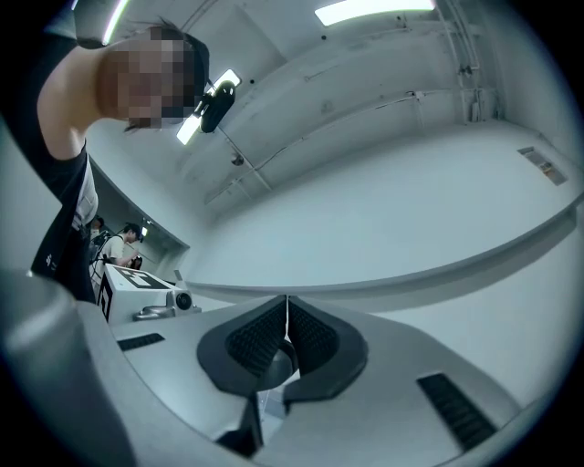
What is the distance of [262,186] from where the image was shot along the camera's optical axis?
2245 mm

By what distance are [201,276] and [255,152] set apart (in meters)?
2.12

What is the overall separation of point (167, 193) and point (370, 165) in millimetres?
3456

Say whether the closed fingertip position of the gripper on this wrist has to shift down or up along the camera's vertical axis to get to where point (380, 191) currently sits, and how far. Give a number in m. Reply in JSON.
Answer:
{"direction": "up", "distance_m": 0.373}

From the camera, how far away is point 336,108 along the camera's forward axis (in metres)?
1.40

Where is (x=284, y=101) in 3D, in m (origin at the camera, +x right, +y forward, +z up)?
(-0.078, 1.439, 1.683)

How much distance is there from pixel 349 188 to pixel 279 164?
44.67 inches

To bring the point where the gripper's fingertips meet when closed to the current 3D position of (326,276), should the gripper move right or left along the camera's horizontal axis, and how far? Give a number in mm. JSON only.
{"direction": "right", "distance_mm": 241}

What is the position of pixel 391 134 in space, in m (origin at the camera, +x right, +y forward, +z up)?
(1.285, 1.306, 1.196)

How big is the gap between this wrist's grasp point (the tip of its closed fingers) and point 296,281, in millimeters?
913

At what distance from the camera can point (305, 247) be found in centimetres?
111.6

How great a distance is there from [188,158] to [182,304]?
307.3cm

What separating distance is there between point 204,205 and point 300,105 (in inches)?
108.88

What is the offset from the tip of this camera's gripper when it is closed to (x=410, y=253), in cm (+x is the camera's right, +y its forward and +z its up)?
(68.8, 52.7, -8.4)

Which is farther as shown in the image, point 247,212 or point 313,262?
point 247,212

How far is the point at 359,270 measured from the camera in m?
0.76

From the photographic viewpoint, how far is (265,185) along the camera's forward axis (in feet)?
7.17

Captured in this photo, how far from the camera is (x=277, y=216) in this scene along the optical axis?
1.64 meters

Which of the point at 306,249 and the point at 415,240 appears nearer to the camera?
the point at 415,240

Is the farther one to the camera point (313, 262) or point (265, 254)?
point (265, 254)

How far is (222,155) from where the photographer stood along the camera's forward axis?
2059 mm

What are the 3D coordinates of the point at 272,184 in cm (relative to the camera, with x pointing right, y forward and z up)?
(-29.7, 223.7, 74.3)

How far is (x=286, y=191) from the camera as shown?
1939mm

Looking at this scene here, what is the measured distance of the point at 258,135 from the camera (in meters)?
1.83

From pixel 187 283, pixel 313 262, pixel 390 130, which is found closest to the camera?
pixel 313 262

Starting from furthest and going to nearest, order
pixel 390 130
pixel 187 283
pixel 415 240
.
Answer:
pixel 187 283
pixel 390 130
pixel 415 240

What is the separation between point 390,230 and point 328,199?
0.68 meters
